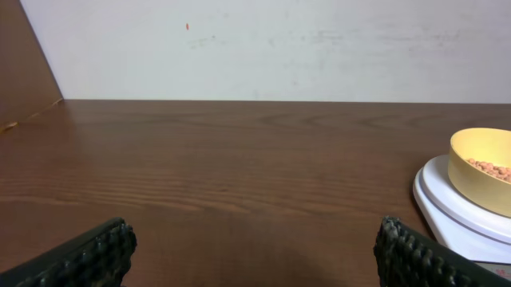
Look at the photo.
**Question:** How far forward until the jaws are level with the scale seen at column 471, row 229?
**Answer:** Roughly 4.9 inches ahead of the tips.

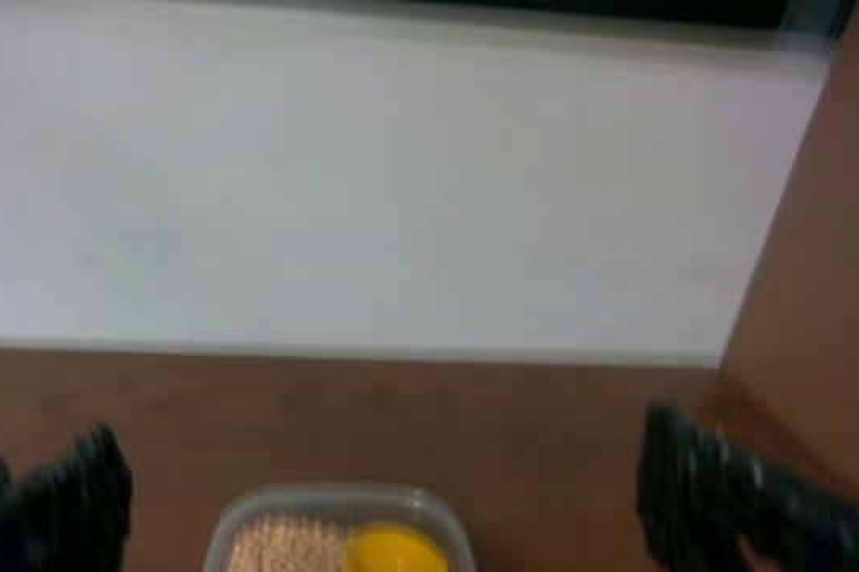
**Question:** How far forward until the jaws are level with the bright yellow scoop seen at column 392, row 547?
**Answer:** Roughly 6.3 inches ahead of the tips.

